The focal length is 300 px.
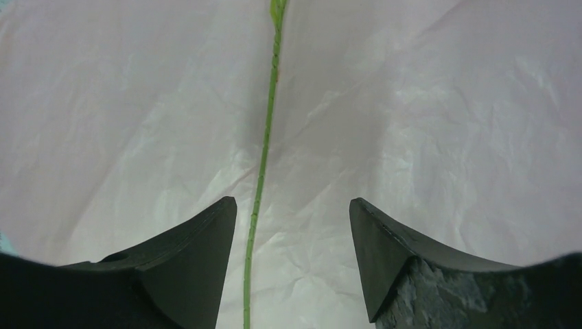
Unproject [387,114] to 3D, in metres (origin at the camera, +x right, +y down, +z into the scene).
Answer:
(0.081, -0.047, 0.256)

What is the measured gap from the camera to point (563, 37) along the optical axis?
23.9cm

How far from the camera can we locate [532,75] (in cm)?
24.3

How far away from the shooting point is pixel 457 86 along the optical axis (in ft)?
0.82

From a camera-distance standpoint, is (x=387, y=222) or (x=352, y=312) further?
(x=352, y=312)

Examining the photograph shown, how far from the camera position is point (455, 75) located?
0.25 m

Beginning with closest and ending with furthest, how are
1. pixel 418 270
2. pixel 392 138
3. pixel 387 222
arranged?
pixel 418 270, pixel 387 222, pixel 392 138

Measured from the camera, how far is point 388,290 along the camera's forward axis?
8.8cm

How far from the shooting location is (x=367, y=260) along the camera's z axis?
0.379 feet

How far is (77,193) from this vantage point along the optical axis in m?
0.29

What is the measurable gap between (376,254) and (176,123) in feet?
0.76

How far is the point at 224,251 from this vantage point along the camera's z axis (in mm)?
126

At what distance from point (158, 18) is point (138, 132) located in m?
0.11

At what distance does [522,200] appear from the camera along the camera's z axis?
0.25 metres

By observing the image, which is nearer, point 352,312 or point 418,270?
point 418,270

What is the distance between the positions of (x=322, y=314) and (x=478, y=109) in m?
0.23

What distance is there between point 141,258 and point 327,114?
21.1 cm

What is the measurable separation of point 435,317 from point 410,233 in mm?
37

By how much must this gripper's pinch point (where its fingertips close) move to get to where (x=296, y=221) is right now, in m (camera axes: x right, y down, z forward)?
(0.004, 0.030, 0.122)

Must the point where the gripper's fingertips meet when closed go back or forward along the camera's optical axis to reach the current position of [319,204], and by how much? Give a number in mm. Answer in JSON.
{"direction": "forward", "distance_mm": 119}

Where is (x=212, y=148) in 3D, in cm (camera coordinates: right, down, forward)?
(-7.5, -1.8, 27.3)

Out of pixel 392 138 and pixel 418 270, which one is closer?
pixel 418 270

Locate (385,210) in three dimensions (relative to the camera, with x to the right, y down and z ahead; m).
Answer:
(0.081, 0.037, 0.263)

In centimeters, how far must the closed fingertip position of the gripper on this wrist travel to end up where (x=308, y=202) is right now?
12.1

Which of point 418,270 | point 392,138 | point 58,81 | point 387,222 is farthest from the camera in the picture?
point 58,81

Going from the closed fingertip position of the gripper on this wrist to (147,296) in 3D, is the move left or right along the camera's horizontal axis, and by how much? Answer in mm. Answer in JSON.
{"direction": "left", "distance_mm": 30}

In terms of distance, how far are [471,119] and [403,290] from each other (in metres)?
0.22
